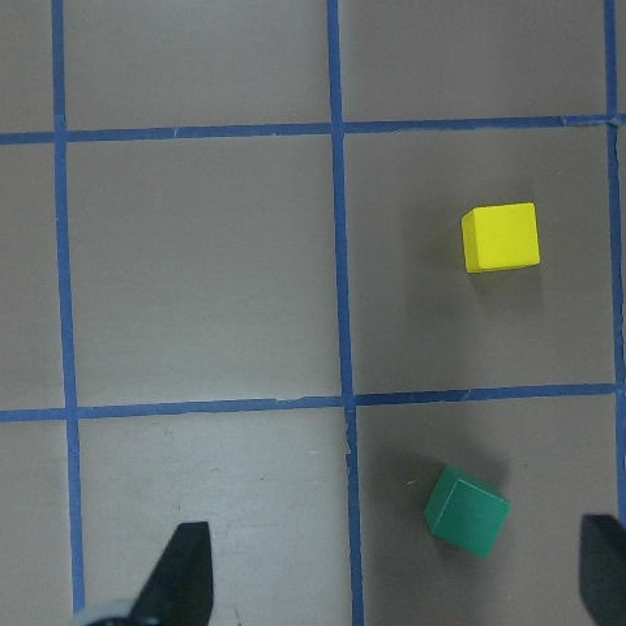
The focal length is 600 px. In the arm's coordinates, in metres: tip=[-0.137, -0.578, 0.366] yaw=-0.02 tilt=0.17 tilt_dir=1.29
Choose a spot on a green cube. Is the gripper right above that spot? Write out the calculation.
Green cube: pixel (467, 513)
Where the gripper would land: (344, 401)
Offset right in the image ≈ 0.095 m
Offset up in the image ≈ -0.086 m
Image right, in the arm's axes = (cos(yaw), sin(yaw)) = (cos(-0.02), sin(-0.02)) = (1.000, -0.020)
Image up, in the arm's axes = (-sin(yaw), cos(yaw)) = (0.020, 1.000)
Move = offset right × image right + offset up × image up = 0.095 × (1.000, -0.020) + (-0.086) × (0.020, 1.000) = (0.093, -0.088) m
Target = tip + move = (-0.137, -0.578) + (0.093, -0.088) = (-0.044, -0.666) m
Distance to move = √(0.093² + (-0.088)²) = 0.128 m
Lined up (within 0.02 m)? 0.128 ≥ 0.02, so no
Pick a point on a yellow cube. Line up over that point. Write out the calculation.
Yellow cube: pixel (500, 235)
Where the gripper would land: (344, 401)
Offset right in the image ≈ 0.125 m
Offset up in the image ≈ 0.134 m
Image right, in the arm's axes = (cos(yaw), sin(yaw)) = (cos(-0.02), sin(-0.02)) = (1.000, -0.020)
Image up, in the arm's axes = (-sin(yaw), cos(yaw)) = (0.020, 1.000)
Move = offset right × image right + offset up × image up = 0.125 × (1.000, -0.020) + 0.134 × (0.020, 1.000) = (0.128, 0.132) m
Target = tip + move = (-0.137, -0.578) + (0.128, 0.132) = (-0.009, -0.446) m
Distance to move = √(0.128² + 0.132²) = 0.184 m
Lined up already (within 0.02 m)? 0.184 ≥ 0.02, so no
